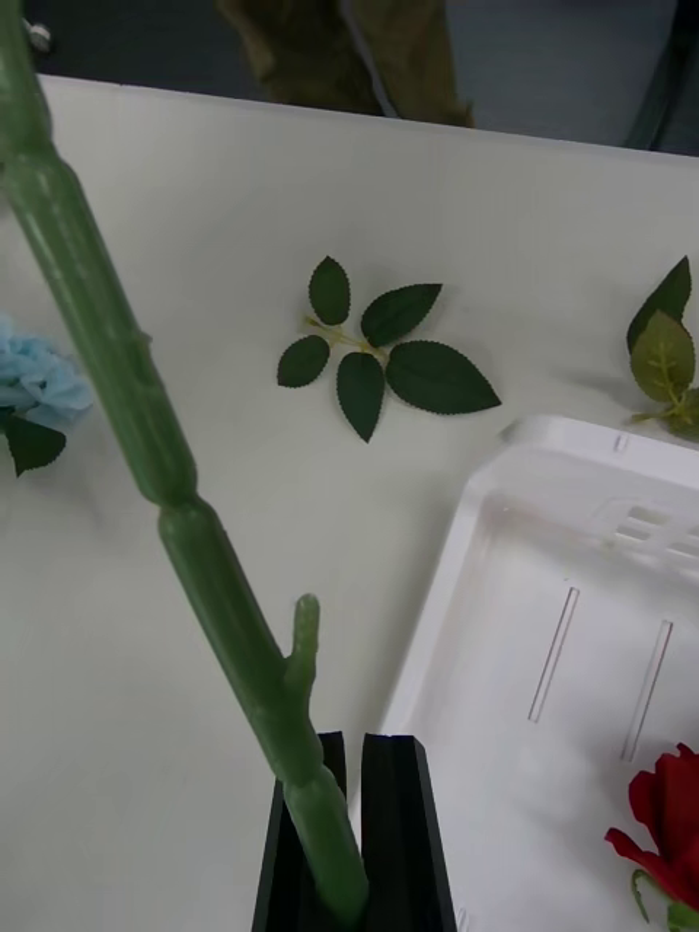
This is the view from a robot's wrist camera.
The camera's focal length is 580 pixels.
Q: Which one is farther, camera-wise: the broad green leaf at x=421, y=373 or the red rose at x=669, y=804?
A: The broad green leaf lies farther out.
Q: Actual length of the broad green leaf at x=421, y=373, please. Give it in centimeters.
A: About 7.2 centimeters, I think.
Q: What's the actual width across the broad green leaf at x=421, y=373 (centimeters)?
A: Something like 3.9 centimeters.
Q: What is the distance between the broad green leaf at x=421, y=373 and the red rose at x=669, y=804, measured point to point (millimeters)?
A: Around 254 millimeters, point to point.
